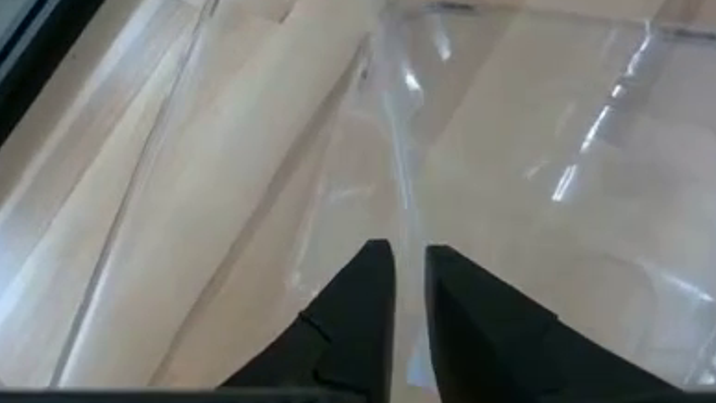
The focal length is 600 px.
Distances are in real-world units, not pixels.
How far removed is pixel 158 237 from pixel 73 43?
0.117 m

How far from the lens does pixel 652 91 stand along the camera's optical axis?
206mm

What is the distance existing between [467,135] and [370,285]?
144 mm

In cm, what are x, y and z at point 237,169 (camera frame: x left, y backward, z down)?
(5.0, -24.8, -1.4)

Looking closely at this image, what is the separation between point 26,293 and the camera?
26.4 cm

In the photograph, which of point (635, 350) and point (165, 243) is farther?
point (165, 243)

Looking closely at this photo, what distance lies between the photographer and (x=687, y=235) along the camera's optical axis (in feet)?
0.630

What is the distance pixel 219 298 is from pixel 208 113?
80 mm

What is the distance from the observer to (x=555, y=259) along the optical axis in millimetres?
202

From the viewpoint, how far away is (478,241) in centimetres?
21.1

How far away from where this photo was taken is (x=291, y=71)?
252 mm

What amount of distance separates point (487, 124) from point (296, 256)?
0.087 metres

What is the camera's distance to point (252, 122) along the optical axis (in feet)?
0.824

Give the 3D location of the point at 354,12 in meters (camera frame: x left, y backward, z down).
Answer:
(0.002, -0.250, -0.081)

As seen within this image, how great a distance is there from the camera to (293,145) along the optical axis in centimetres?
24.3

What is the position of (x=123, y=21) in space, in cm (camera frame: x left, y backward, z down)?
(11.5, -28.7, -8.9)

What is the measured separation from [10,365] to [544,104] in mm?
243

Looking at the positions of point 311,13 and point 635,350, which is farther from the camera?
point 311,13

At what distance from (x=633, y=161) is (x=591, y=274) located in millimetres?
41

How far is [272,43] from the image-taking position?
0.848 ft
